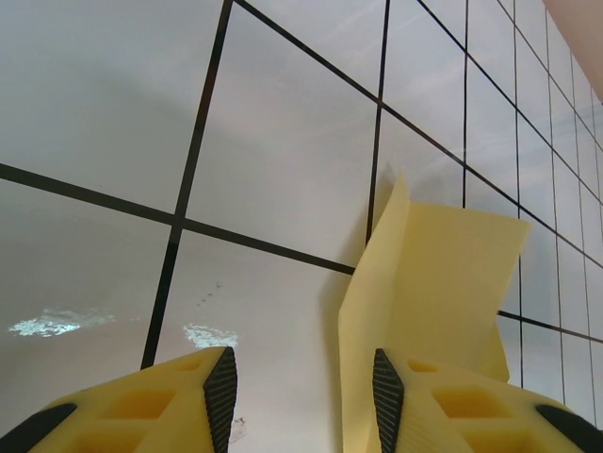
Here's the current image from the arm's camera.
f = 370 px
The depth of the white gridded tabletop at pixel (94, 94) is 4.6 inches.
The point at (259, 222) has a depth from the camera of 6.0 inches.
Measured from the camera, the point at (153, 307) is 4.8 inches away.
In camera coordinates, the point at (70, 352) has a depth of 4.1 inches.
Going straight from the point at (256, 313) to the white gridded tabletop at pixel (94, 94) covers 3.7 inches.
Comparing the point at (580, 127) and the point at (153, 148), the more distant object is the point at (580, 127).
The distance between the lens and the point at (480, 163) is 11.5 inches.
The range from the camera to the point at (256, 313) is 5.7 inches.
